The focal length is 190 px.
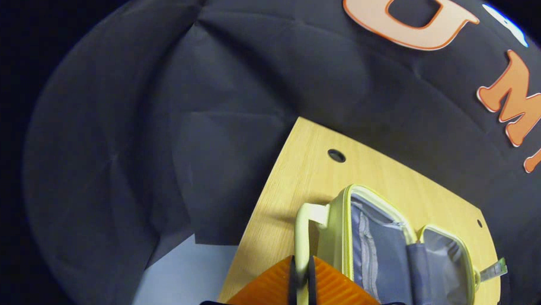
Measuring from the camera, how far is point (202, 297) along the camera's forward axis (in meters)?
0.70

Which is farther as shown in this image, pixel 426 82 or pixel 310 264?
pixel 426 82

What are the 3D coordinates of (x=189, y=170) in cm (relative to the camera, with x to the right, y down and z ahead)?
(-32.0, 7.0, 69.9)

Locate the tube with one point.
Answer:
(494, 269)

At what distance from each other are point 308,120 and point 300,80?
176 millimetres

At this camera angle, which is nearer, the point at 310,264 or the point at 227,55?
the point at 310,264

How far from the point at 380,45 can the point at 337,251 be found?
53.8 centimetres

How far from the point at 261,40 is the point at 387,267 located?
67.1 centimetres

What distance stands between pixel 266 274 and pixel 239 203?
0.80 m

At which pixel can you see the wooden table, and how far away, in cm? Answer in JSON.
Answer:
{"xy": [304, 186], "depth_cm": 40.7}

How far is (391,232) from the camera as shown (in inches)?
11.18

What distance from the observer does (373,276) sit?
207mm

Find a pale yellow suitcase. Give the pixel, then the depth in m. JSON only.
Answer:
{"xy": [393, 251], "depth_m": 0.246}

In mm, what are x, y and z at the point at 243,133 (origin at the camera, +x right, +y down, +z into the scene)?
(-95, -76, 663)

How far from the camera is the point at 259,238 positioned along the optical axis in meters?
0.28

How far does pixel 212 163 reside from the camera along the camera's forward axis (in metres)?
0.70

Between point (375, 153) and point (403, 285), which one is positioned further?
point (375, 153)

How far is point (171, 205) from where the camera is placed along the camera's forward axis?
774 millimetres

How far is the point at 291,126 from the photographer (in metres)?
0.68

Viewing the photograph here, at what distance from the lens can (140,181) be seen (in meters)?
0.59
